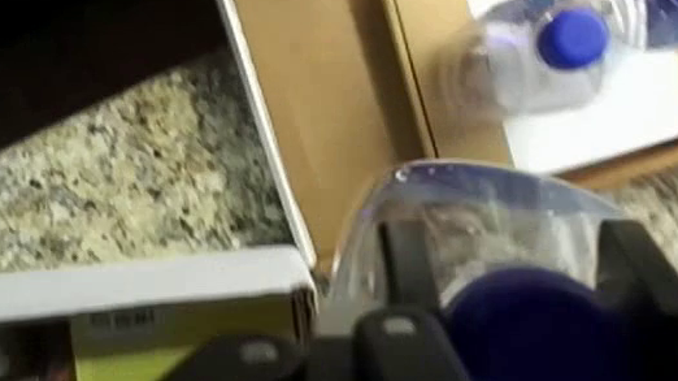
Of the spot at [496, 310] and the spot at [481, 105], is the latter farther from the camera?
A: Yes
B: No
A
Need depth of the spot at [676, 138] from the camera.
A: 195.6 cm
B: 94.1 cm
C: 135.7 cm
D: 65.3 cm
D
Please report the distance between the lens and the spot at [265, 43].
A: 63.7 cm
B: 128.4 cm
A
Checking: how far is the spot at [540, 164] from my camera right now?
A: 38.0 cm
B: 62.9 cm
B
